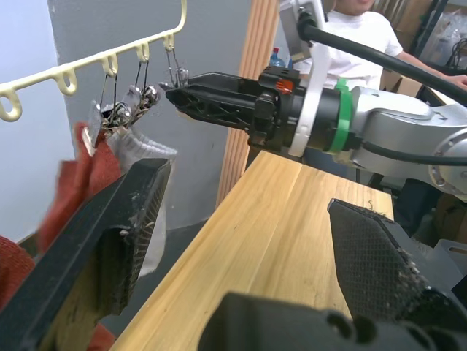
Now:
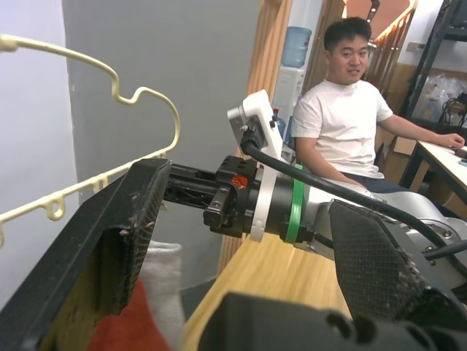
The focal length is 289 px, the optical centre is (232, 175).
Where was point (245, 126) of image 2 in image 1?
moved
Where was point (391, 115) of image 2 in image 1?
[400, 52]
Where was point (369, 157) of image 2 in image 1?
hidden
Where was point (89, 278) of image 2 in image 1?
on the gripper
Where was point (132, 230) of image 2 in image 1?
on the gripper
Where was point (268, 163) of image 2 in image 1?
moved
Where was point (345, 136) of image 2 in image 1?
[349, 73]
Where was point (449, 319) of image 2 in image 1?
on the gripper
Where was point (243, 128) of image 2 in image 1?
moved
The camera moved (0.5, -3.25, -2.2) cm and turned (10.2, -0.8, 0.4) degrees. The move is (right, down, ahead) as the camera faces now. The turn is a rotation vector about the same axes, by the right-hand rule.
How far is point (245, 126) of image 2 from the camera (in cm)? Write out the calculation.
Same point in image 1: it moved, so can't triangulate
Depth ≈ 20.7 cm
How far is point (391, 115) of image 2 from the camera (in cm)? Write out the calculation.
Same point in image 1: (400, 52)
Lens distortion: small
With the camera's turn undone = (400, 52) rotated by (-10.2, 0.8, -0.4) degrees = (395, 107)
Parallax in y = 107 - 115 = -8 px, too small to triangulate
Depth ≈ 122.3 cm
